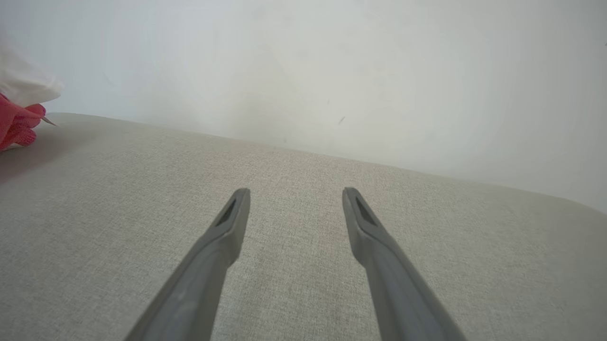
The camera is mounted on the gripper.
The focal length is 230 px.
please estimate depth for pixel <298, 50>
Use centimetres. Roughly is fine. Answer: 42 cm
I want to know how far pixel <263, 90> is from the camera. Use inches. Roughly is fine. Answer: 19 in
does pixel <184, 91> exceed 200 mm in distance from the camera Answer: yes
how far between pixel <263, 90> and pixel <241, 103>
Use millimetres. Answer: 63 mm
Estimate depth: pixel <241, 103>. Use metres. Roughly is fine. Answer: 0.50 m
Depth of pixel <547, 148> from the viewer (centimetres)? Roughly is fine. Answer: 42 cm
